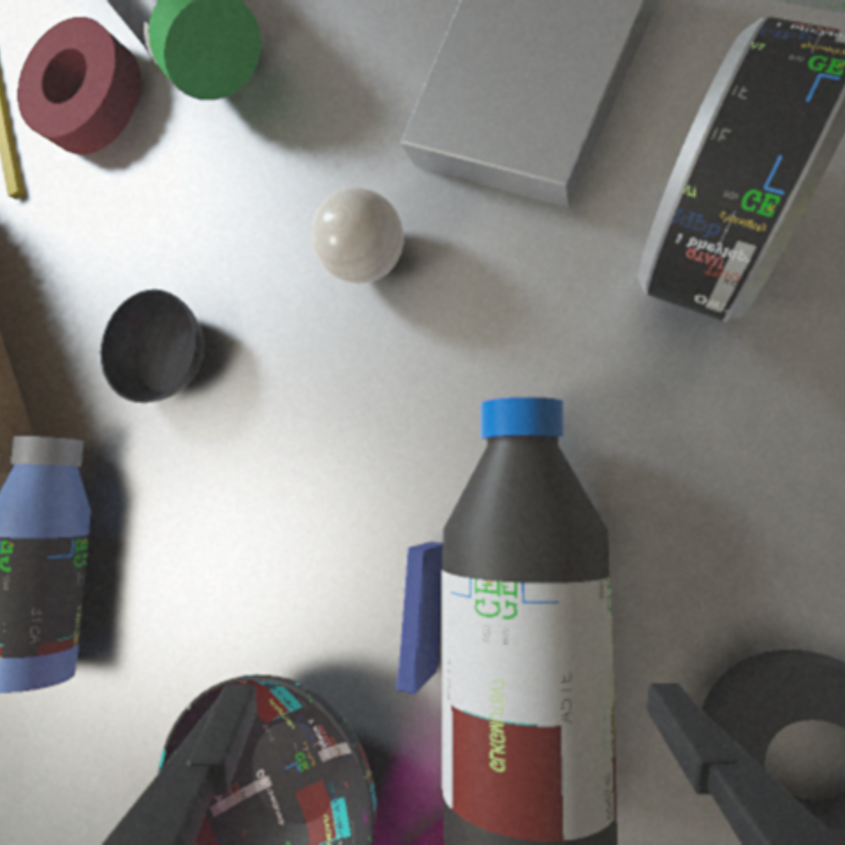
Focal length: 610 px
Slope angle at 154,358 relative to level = 0°
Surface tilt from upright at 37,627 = 34°
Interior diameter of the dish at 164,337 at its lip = 0.05 m
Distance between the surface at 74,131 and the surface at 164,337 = 0.13 m
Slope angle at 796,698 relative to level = 0°
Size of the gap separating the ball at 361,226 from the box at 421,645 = 0.11 m
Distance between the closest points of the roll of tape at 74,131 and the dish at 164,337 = 0.10 m
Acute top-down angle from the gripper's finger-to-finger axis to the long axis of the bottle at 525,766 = 89°
